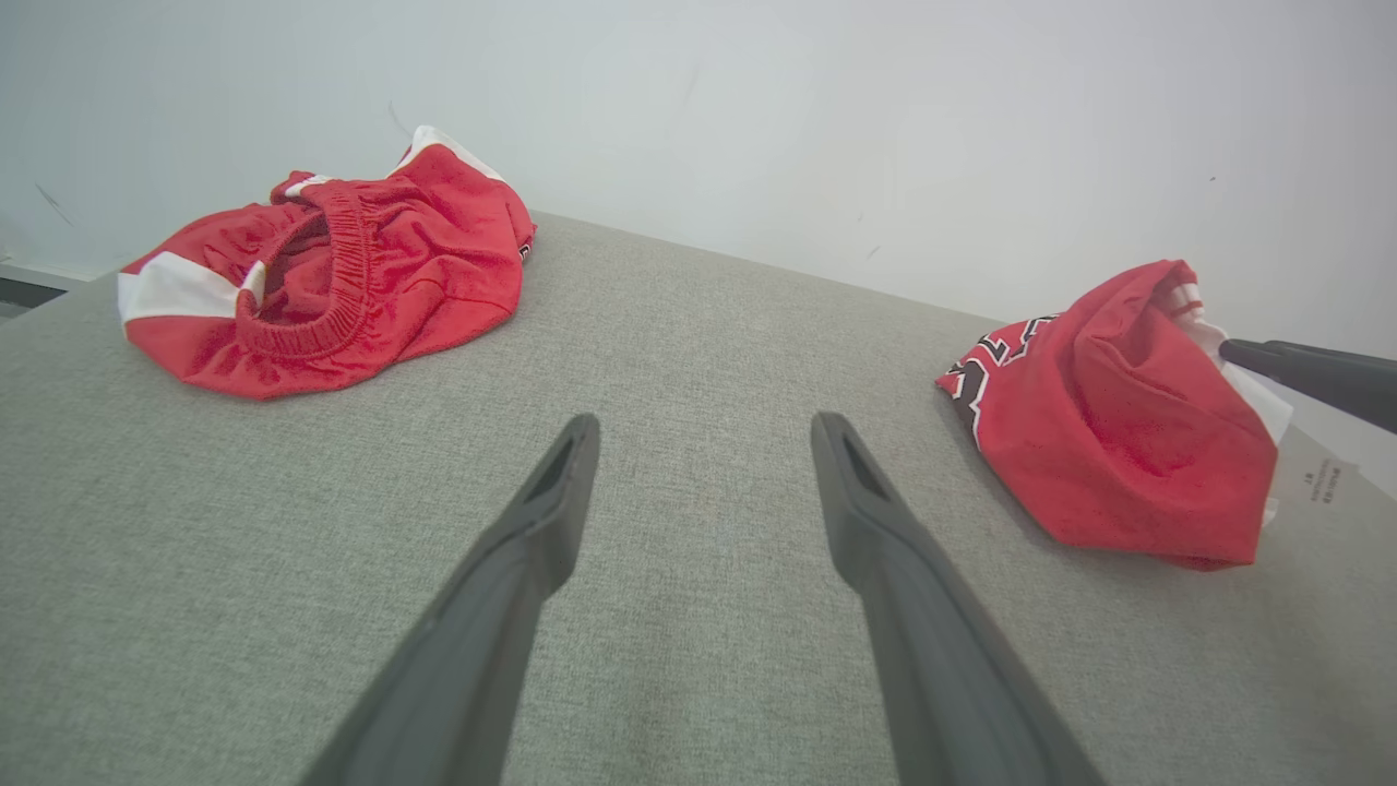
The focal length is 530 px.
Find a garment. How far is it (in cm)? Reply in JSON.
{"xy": [342, 280], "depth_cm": 25.9}
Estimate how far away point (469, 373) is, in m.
0.26
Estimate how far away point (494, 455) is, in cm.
22.9
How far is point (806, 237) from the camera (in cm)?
67.5
